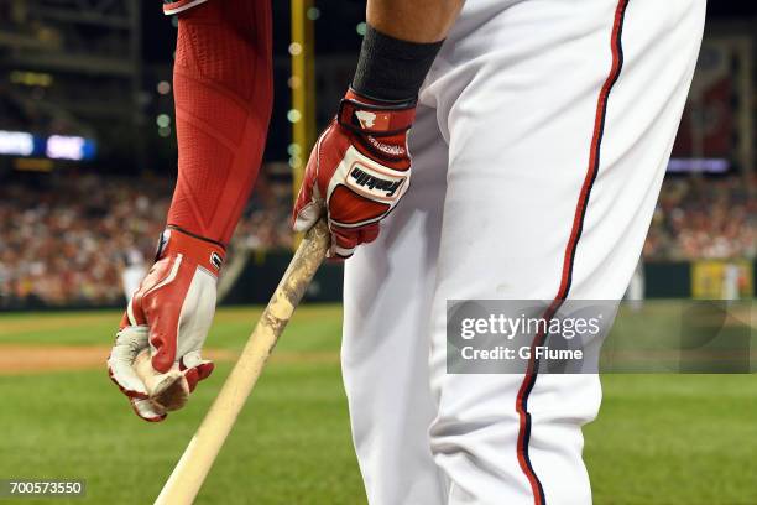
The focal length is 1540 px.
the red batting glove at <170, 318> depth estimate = 1.363 m
